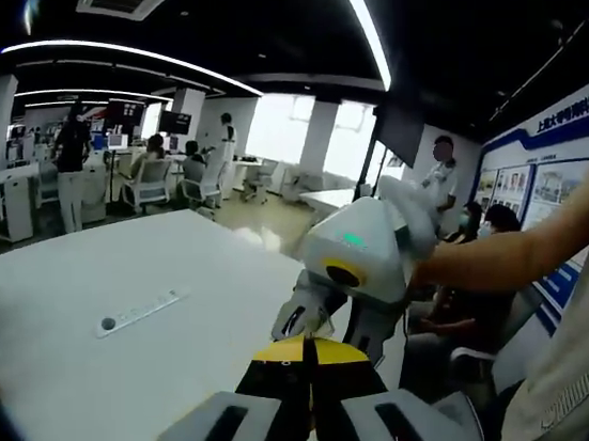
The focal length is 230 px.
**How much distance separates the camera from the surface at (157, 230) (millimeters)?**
about 864 mm

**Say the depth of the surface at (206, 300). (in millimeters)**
about 551 mm

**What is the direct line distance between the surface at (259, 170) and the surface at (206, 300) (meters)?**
about 4.350 m

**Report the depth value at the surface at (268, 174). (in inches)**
about 185.3 in

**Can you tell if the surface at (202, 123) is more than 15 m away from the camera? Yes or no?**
no

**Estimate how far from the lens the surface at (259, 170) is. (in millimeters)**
about 4679 mm

